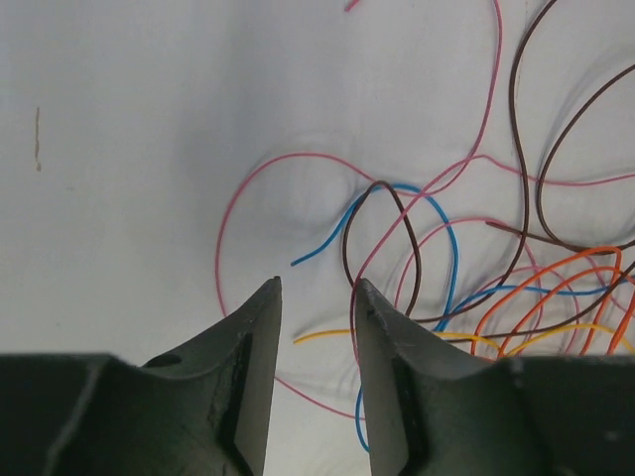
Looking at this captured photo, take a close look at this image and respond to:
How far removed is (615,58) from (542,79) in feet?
0.112

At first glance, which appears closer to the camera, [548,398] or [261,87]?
[548,398]

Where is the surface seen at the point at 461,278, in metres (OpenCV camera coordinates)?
(0.069, 0.018, 0.190)

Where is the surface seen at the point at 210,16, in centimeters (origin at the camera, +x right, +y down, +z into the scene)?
(-4.4, -9.0, 15.3)

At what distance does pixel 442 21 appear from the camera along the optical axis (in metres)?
0.161

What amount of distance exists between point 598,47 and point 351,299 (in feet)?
0.517

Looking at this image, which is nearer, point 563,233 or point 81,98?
point 81,98

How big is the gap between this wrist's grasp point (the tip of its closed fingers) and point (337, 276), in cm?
3.6

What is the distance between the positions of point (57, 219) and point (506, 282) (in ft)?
0.692

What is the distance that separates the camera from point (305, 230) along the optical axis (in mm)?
177

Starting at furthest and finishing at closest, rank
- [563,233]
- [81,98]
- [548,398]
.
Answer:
1. [563,233]
2. [81,98]
3. [548,398]

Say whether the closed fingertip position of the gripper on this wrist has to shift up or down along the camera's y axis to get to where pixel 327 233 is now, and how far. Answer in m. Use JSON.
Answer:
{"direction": "up", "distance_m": 0.021}

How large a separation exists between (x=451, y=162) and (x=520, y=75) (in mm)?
47

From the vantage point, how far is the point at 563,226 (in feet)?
0.618

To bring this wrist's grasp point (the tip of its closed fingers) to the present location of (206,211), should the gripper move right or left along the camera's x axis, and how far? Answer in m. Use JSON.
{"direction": "left", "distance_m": 0.049}

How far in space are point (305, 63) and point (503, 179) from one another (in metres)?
0.104

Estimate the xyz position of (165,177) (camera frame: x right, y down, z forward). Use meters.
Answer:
(-0.067, -0.028, 0.166)

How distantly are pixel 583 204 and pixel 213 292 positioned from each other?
0.599 feet

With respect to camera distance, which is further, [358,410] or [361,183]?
[358,410]

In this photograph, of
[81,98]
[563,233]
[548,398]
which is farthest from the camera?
[563,233]

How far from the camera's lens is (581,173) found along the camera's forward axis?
182mm

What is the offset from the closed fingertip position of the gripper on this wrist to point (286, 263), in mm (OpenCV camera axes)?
(-14, -7, 31)

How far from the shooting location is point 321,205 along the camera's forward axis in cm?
17.5

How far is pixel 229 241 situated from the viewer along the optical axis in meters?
0.176

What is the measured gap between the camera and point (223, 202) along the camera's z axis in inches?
6.74

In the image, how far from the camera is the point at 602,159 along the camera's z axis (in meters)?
0.182

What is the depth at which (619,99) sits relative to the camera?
0.576ft
